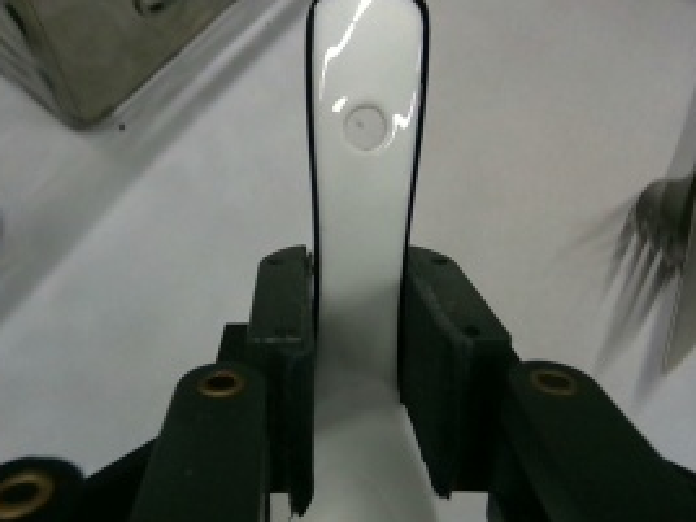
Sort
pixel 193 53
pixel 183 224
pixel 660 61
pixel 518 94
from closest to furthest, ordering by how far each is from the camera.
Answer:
pixel 183 224 < pixel 193 53 < pixel 518 94 < pixel 660 61

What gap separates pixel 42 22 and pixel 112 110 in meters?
0.053

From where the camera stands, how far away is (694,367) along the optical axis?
0.699 ft

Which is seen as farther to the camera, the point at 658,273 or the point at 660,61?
the point at 660,61

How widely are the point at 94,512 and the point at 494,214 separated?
183mm

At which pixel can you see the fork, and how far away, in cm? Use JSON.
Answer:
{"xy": [666, 209], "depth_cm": 22.8}

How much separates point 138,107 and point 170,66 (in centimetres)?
2.1

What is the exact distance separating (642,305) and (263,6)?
187 mm

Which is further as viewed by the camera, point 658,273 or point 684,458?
point 658,273

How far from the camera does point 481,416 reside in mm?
76

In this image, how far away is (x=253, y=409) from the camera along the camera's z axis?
6.4cm

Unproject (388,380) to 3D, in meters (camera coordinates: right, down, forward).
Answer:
(0.007, 0.020, 0.096)

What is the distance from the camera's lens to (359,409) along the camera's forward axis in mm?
95

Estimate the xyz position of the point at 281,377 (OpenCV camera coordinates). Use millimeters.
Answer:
(-9, 15, 72)

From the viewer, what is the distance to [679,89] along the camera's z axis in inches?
10.02

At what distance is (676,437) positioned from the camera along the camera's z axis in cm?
20.3

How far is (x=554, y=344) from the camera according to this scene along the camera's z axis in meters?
0.205

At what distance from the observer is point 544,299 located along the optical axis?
21.0cm
